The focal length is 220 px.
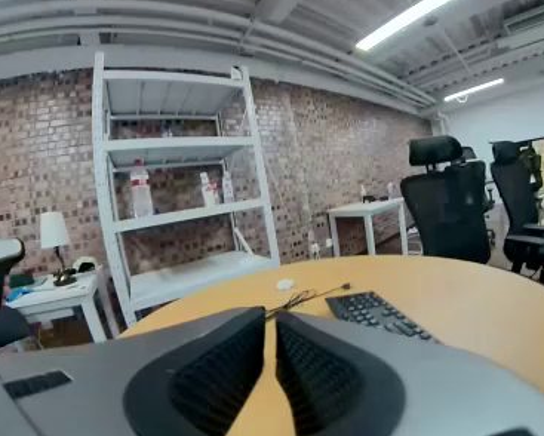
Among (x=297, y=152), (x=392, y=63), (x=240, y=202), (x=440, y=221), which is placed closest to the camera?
(x=440, y=221)

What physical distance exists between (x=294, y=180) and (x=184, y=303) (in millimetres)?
1775

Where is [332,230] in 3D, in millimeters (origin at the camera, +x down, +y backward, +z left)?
(144, -2434, -673)

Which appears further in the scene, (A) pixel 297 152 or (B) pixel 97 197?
(A) pixel 297 152

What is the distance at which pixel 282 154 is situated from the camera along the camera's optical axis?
2.15 metres

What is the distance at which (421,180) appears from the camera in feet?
3.34

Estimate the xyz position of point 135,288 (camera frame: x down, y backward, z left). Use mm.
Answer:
(420, -1179, 793)

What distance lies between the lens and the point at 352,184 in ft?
8.73

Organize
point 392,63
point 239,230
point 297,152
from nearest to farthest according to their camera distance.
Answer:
point 239,230 < point 297,152 < point 392,63

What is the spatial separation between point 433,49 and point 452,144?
2744 mm

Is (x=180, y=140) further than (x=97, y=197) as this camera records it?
No

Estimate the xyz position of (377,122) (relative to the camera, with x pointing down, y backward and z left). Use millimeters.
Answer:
(-1426, -2995, -1589)

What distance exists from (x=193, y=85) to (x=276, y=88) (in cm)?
119.7

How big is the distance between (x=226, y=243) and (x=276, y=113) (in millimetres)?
1372

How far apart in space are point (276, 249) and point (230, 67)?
174.3 cm

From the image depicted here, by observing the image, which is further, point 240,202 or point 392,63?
point 392,63

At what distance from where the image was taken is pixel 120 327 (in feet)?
4.70

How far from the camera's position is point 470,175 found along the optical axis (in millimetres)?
941

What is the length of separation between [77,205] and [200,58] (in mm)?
1595

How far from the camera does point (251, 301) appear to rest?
595 millimetres

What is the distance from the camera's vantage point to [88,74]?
49.03 inches

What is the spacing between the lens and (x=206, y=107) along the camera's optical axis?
1.57m

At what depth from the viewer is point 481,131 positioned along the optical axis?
307.2 centimetres
